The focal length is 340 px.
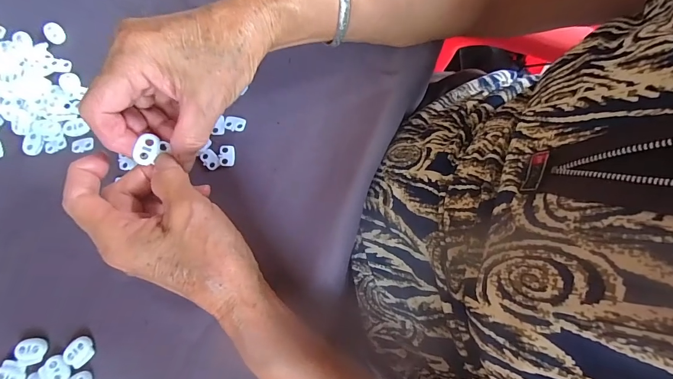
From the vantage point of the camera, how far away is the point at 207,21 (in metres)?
0.213

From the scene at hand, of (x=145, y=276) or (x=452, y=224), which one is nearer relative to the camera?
(x=145, y=276)

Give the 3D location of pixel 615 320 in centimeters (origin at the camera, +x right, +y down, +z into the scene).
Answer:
(11.0, 5.1, 13.5)

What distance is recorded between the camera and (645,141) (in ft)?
0.497

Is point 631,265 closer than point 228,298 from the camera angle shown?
Yes

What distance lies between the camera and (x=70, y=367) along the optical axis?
0.879 feet

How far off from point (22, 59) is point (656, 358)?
1.579 feet

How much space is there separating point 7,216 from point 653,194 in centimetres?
44.8

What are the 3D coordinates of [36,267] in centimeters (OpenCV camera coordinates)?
(-25.5, 6.6, 29.3)

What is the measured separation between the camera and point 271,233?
0.966ft

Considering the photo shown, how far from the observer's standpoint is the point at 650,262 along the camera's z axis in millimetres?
135

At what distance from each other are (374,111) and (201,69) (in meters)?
0.153

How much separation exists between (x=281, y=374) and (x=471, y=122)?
23.2cm

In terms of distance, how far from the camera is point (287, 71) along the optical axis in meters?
0.306

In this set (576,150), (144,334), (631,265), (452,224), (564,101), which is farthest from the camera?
(144,334)

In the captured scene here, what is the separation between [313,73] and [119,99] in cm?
15.8

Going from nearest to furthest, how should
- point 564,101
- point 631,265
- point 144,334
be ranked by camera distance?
point 631,265 → point 564,101 → point 144,334

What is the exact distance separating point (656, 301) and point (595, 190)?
0.054 m

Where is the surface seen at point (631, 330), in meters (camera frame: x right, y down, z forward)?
(0.111, 0.053, 0.130)

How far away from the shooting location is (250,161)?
303 millimetres

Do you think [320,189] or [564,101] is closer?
[564,101]

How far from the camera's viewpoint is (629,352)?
130mm

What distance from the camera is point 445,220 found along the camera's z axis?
0.800 ft
